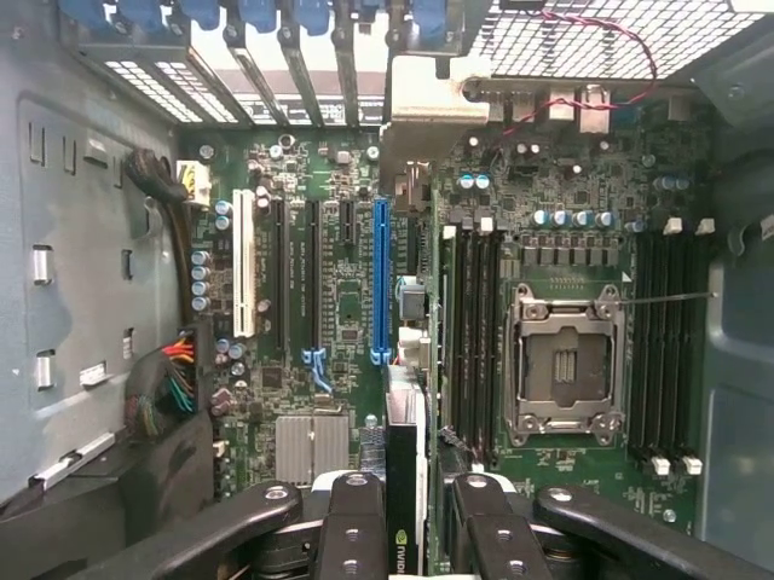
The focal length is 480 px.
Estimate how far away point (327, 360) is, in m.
0.295
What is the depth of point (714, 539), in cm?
29.5
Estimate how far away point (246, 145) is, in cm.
28.6
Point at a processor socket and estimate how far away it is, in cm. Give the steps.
Location: (562, 365)
Opposite edges: (563, 432), (564, 299)
Apparent size = √((564 − 563)² + (432 − 299)²) = 133 px
Real size ≈ 8.4 cm
Distance from the camera = focal length × real size / apparent size = 480 × 8.4 / 133 = 30.3 cm
